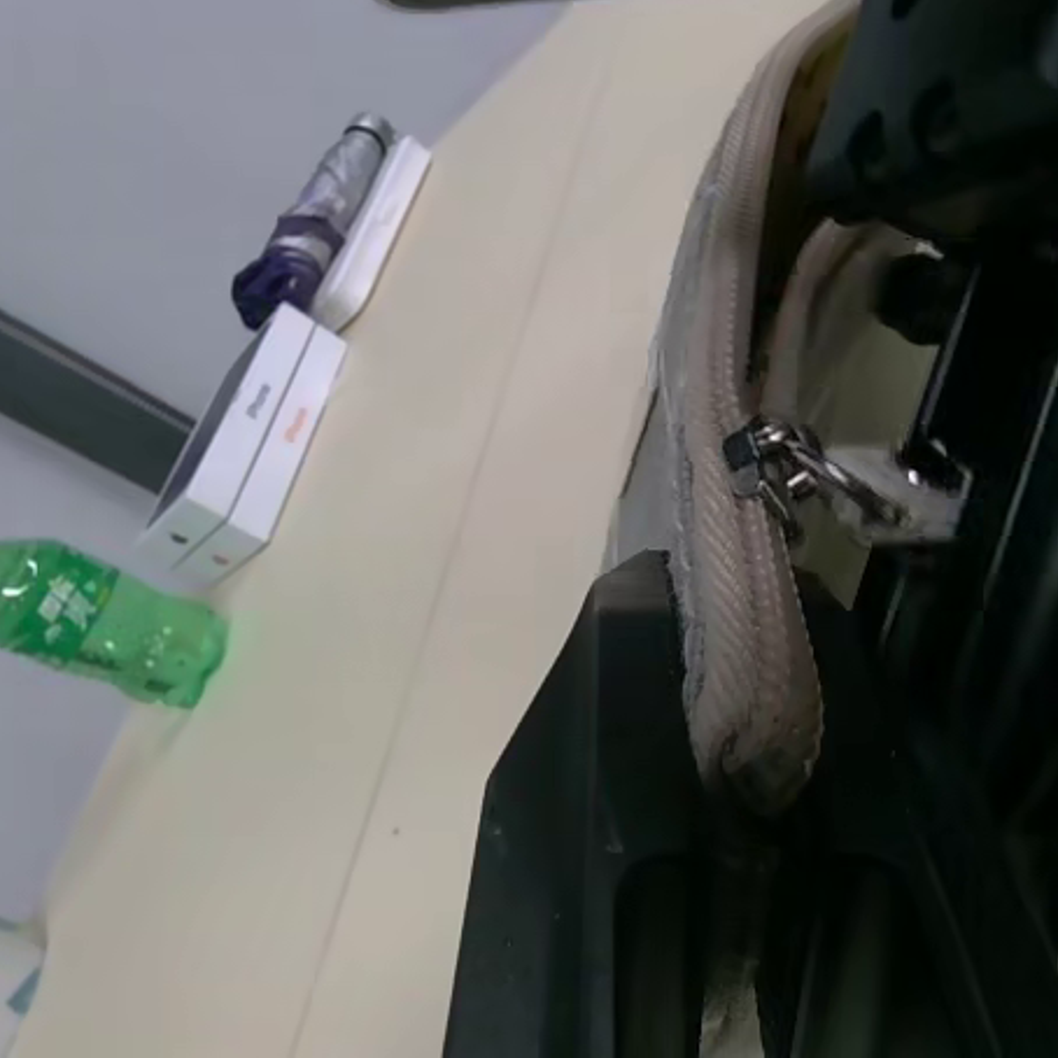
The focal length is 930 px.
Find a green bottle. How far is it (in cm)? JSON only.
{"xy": [61, 616], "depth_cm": 44.8}
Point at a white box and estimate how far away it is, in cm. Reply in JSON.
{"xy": [250, 455], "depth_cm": 54.6}
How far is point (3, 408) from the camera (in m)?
0.819
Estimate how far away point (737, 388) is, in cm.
8.0
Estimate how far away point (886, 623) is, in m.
0.076
